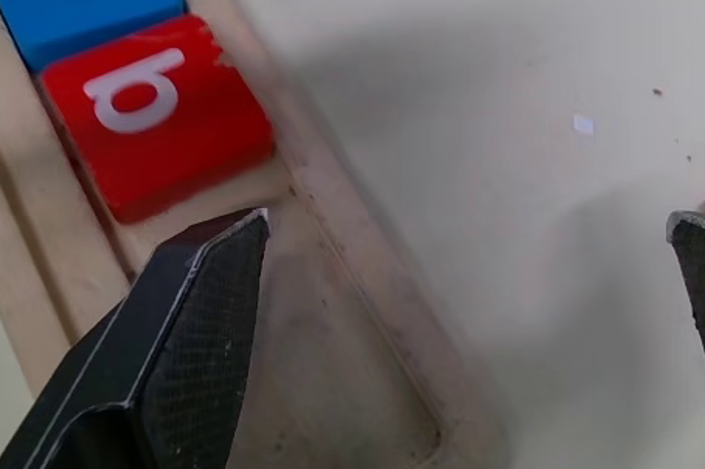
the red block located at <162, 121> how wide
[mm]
about 32 mm

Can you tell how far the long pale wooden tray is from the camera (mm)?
about 100 mm

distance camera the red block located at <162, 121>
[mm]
about 109 mm

